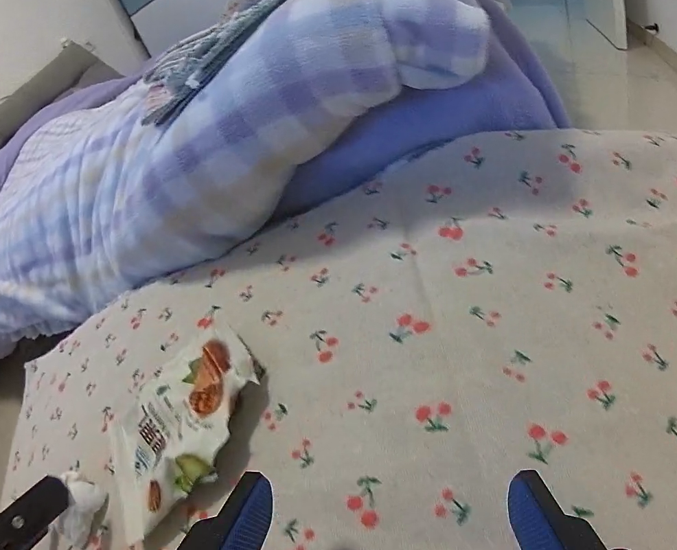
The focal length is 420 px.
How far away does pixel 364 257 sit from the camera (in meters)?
0.23

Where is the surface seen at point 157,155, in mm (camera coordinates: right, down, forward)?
(-113, -79, 242)

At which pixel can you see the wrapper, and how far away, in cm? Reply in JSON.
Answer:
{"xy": [182, 423], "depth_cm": 17.2}

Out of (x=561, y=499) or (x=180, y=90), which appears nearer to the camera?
(x=561, y=499)

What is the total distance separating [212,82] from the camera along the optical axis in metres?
0.22

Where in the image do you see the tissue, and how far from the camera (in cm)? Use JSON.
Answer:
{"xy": [79, 505], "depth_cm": 16.8}

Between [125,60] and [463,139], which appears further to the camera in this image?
[125,60]

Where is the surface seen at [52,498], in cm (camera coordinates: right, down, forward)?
(-14.3, 9.4, 14.8)

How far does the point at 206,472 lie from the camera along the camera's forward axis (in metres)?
0.16

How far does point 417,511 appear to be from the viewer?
0.13 meters

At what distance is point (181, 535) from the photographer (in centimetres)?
15.2

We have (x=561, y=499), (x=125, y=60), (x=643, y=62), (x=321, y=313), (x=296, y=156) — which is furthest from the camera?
(x=125, y=60)

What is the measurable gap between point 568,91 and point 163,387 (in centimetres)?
136.9

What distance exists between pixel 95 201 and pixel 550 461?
414 millimetres

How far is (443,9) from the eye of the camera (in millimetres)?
174

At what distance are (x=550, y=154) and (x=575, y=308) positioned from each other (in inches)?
4.14

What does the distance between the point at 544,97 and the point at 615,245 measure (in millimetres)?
125

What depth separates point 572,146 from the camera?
21.7 centimetres

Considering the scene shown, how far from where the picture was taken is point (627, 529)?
9.3cm
